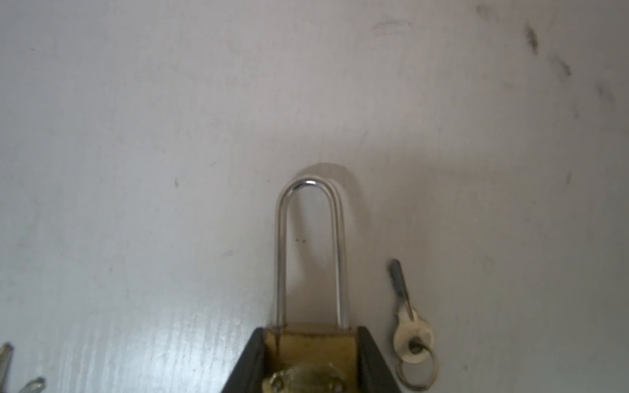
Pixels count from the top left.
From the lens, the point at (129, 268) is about 10.6 cm away.
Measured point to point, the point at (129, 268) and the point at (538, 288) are 15.6 cm apart.
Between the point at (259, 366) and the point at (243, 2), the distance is 12.2 cm.
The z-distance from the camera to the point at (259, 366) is 7.7 cm.
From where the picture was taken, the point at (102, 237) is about 10.7 cm away.
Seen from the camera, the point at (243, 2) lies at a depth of 10.4 cm.
